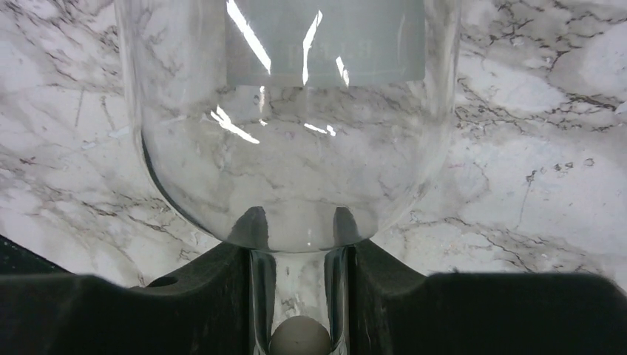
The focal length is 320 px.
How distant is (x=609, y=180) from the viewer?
209mm

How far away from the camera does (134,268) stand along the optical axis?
265mm

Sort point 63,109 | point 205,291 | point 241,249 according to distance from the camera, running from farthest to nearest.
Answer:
1. point 63,109
2. point 241,249
3. point 205,291

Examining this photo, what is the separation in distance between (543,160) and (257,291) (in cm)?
20.4

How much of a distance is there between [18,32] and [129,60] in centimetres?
8.8

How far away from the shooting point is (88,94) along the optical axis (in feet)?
0.780

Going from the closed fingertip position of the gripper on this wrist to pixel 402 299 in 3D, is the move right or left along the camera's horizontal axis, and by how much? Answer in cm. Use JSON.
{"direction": "right", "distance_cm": 1.7}

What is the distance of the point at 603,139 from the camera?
204 millimetres

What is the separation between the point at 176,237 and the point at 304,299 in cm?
11.3

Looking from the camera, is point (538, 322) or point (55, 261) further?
point (55, 261)

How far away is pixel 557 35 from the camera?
7.69 inches

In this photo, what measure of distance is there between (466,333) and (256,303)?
0.300 ft

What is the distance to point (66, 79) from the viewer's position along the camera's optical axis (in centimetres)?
23.7

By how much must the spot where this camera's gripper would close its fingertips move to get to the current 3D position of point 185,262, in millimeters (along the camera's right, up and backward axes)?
(-100, -48, -109)

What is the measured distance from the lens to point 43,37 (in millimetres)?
233

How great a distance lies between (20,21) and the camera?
23.2 centimetres

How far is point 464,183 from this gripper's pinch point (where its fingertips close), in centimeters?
13.0

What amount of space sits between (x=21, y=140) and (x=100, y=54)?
101 mm

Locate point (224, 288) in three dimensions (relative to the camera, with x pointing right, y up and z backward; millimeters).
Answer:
(-21, -25, -75)

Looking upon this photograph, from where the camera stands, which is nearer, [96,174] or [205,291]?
[205,291]

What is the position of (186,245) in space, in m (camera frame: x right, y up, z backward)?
(-0.102, -0.052, -0.254)

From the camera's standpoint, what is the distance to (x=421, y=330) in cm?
4.2

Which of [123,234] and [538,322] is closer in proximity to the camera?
[538,322]

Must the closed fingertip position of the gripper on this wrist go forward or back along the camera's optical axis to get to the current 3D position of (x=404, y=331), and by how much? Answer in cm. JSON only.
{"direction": "back", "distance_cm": 10.0}

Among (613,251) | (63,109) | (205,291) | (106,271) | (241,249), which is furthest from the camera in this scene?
(106,271)

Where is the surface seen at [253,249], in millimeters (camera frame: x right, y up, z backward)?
(-21, -24, -109)

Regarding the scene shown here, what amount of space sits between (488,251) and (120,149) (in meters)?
0.284
